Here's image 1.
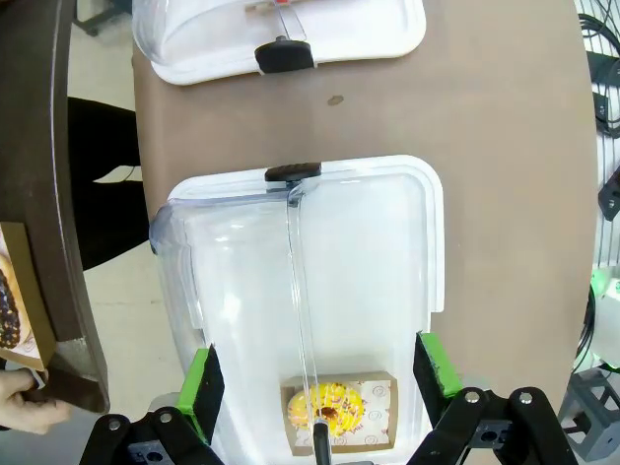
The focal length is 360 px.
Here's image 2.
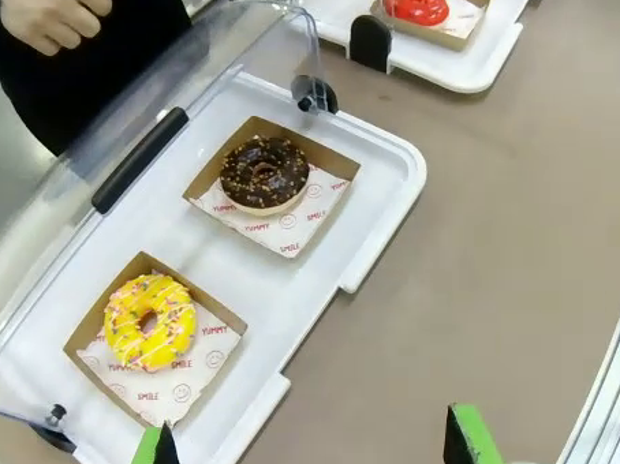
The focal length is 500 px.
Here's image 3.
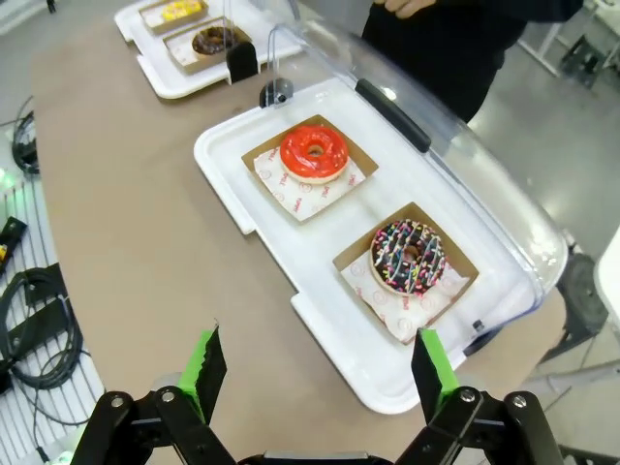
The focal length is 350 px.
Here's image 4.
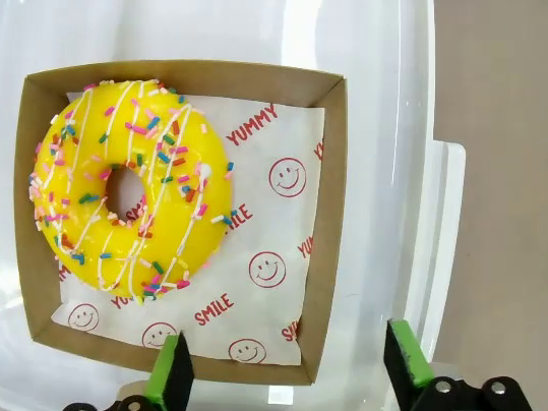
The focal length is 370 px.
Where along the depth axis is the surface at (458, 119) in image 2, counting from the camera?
57.0 cm

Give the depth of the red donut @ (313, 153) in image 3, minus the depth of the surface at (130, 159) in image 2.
16.3 cm

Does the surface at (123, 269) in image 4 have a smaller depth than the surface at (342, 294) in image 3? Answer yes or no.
Yes

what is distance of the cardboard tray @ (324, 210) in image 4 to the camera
15.5 cm

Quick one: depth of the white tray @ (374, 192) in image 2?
52.0 cm

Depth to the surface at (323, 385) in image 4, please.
17.5 cm

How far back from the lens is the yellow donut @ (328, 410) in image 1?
41.6 cm

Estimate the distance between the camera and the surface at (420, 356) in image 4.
11.0 cm

